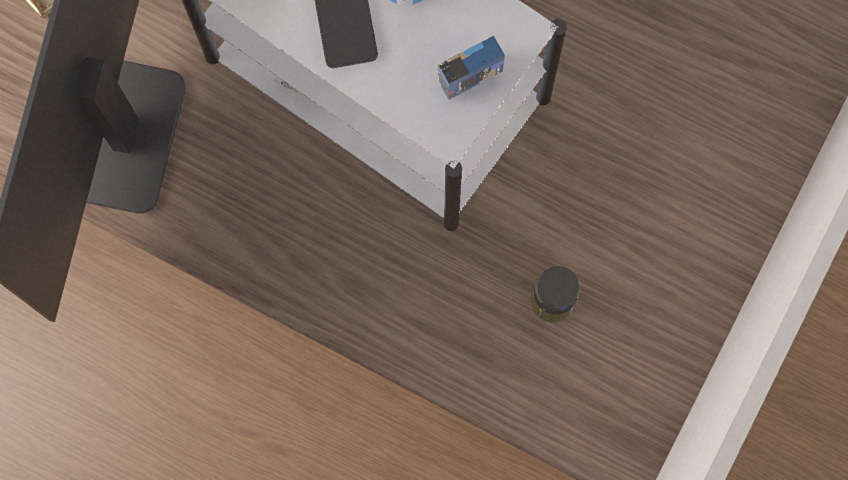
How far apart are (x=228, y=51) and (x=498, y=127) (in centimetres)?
45.1

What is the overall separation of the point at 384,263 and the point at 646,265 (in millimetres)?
377

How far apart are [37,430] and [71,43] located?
4.212ft

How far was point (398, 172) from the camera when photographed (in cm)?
249.0

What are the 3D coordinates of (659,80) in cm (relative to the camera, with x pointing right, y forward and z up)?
(34.7, 252.4, 23.5)

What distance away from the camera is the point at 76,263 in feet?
10.924

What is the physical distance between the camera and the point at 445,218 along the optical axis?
7.936ft

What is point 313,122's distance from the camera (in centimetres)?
250.7

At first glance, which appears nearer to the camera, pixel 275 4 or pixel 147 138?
pixel 275 4

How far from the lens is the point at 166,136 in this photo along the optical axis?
2500 mm

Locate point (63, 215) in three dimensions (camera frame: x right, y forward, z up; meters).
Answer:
(-0.485, 2.301, 0.033)

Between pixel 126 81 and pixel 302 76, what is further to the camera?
pixel 126 81

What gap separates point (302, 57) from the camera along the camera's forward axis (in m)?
2.204

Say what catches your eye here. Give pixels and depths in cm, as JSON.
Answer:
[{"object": "monitor", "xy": [82, 144], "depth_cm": 232.4}]

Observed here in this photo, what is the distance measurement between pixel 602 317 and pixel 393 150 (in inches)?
15.50

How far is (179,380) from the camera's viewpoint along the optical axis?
3.280 meters

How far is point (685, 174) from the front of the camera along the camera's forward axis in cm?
249.3

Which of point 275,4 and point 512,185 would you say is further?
point 512,185
